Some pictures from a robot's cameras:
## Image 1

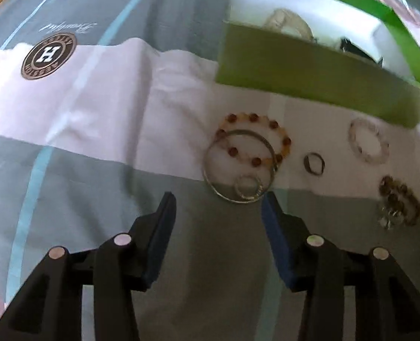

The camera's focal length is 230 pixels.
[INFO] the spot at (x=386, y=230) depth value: 17 centimetres.
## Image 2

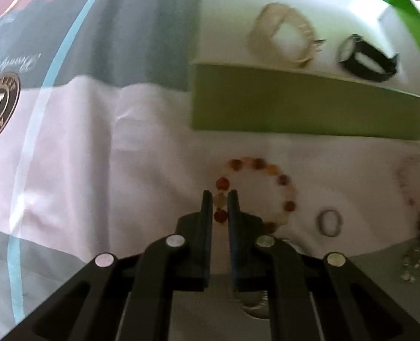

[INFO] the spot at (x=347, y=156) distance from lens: 16 centimetres.
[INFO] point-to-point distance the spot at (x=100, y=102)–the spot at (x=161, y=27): 9 centimetres.
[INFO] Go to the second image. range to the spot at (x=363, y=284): 5 centimetres.
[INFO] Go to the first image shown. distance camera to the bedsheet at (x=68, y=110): 18 centimetres.
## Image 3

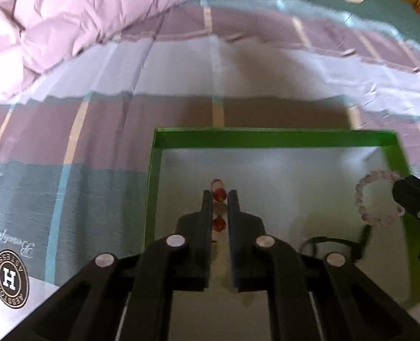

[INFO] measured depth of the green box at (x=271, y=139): 21 centimetres.
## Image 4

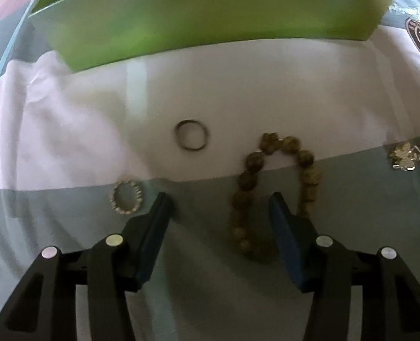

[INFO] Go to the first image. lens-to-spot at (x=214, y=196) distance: 17 centimetres.
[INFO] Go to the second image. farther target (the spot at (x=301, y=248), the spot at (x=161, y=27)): The spot at (x=161, y=27).
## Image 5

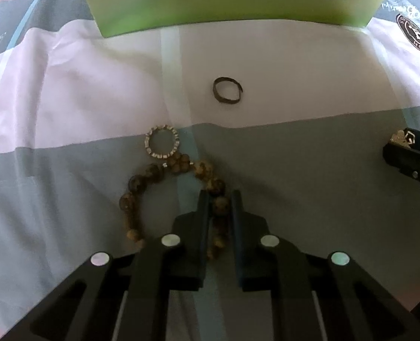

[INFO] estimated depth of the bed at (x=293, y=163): 14 centimetres.
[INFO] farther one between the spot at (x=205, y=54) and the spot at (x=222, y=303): The spot at (x=205, y=54).
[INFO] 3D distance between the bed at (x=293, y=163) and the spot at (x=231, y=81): 7 centimetres.
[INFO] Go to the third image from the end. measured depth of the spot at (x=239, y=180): 25 centimetres.
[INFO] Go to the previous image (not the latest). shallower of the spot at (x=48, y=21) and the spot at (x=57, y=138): The spot at (x=48, y=21).
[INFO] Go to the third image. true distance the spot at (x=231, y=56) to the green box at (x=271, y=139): 21 centimetres.
